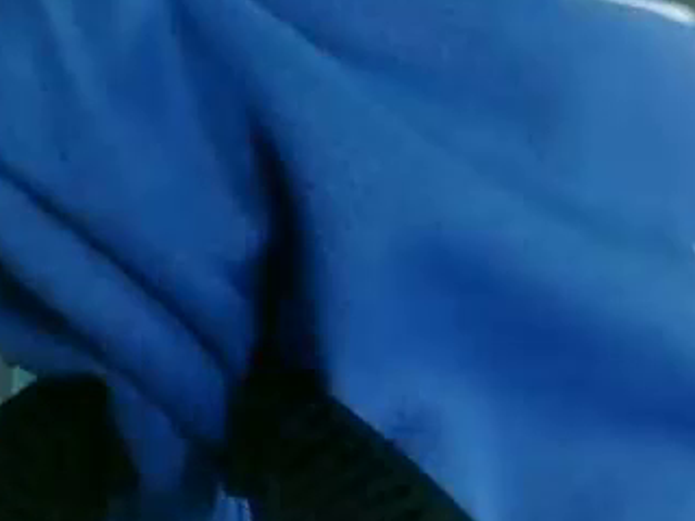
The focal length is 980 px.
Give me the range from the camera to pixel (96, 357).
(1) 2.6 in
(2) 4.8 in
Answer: 2
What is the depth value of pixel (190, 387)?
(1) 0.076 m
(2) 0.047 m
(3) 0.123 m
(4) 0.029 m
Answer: 3
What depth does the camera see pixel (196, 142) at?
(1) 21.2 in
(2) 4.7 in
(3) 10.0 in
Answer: 2
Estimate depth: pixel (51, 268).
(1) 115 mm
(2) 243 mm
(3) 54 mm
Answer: 1
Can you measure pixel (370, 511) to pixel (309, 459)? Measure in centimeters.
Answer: 1.1 cm
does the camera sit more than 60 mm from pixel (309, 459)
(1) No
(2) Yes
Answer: 2
